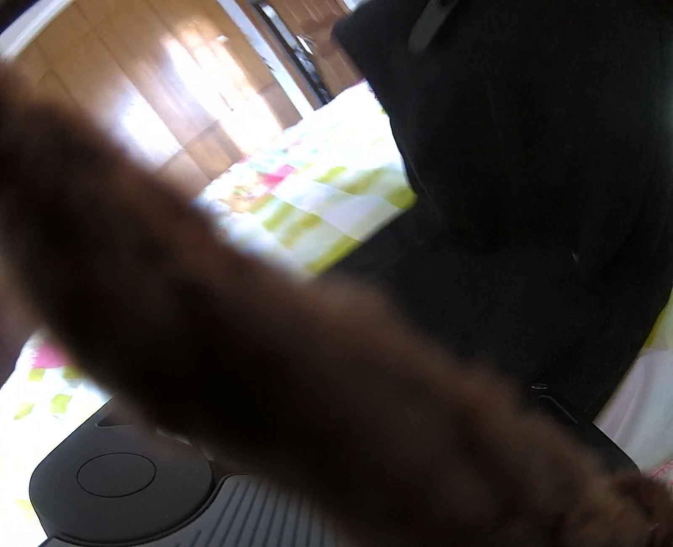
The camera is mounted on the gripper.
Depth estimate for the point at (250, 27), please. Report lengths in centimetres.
203.8 cm

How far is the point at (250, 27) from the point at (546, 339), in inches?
124.6 in

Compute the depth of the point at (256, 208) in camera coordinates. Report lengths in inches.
22.2 in

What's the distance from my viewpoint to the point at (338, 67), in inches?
91.6 in

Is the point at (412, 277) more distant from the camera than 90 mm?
yep

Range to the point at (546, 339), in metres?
0.128 m

